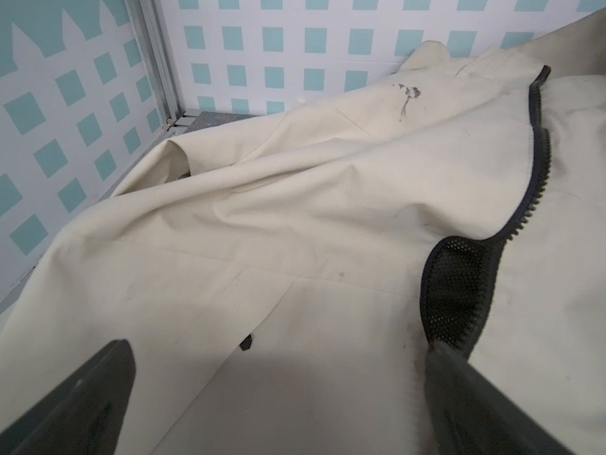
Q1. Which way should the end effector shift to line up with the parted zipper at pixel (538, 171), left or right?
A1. right

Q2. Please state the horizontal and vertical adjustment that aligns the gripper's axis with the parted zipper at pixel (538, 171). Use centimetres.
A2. right: 13.7, up: 2.5

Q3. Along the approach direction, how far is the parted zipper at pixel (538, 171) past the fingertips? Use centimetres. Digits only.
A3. 8.1

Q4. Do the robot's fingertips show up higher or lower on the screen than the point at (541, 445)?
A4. higher

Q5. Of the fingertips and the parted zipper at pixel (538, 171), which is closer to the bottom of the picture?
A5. the fingertips

